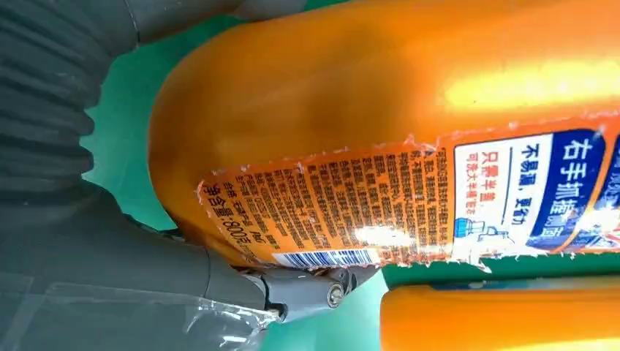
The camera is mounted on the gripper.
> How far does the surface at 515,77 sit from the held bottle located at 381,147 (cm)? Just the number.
3.1
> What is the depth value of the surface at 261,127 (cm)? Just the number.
7.7
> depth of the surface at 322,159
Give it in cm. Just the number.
7.6
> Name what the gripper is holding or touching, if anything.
an orange bottle
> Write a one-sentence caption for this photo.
A dark gripper reaches around an orange plastic bottle with Chinese text on its label, above a green surface.
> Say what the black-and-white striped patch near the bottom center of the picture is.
a barcode
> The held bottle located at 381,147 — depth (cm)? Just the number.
7.2
